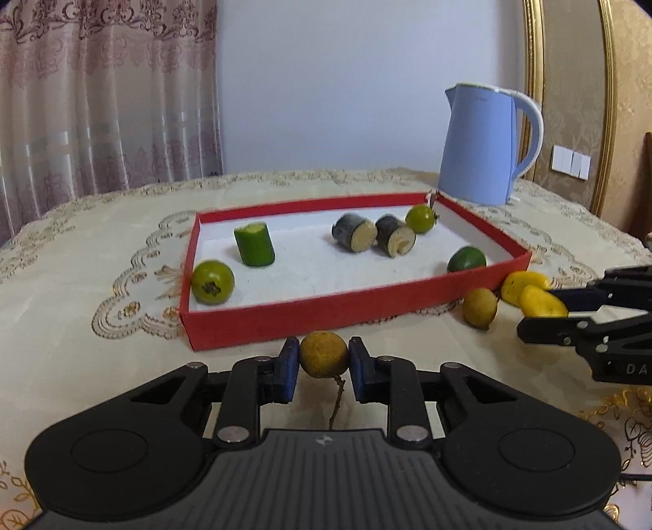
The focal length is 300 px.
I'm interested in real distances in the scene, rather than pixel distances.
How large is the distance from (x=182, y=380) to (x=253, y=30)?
1397 mm

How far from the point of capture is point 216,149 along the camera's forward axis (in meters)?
1.255

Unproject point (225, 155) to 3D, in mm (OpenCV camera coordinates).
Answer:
(-454, -532, 1283)

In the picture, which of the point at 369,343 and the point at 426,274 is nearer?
the point at 369,343

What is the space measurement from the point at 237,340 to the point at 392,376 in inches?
5.15

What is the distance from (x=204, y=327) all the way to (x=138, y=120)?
99.3 cm

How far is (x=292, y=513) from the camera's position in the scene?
0.039m

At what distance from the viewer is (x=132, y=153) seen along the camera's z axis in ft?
2.676

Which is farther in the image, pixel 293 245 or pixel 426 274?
pixel 293 245

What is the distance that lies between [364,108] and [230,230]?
982 mm

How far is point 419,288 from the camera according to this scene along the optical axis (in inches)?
8.51

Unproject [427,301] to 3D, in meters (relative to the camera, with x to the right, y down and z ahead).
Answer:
(0.081, 0.024, 0.228)

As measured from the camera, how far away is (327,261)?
297mm

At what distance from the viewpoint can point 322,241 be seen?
333mm

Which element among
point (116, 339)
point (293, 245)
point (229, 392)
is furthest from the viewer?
point (293, 245)

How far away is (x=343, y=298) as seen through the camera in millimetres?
198

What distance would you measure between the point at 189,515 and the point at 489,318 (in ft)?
0.749

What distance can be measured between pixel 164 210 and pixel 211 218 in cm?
17.1

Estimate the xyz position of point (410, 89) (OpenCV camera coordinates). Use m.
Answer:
(0.329, -0.688, 0.982)

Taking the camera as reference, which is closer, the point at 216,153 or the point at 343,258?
the point at 343,258

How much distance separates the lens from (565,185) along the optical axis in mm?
802

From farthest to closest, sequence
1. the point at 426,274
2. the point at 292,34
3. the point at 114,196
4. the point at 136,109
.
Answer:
the point at 292,34 > the point at 136,109 > the point at 114,196 > the point at 426,274

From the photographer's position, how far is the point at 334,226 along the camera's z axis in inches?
12.41
